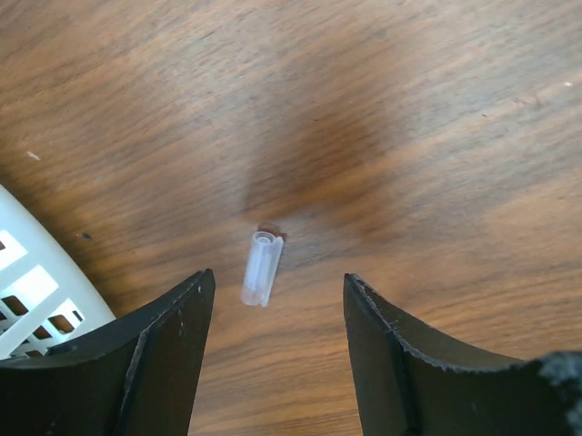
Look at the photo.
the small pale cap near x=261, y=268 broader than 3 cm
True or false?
false
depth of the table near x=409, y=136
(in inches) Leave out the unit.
5.6
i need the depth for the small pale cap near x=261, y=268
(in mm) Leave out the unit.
180
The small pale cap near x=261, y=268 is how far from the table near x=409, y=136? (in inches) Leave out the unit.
3.7
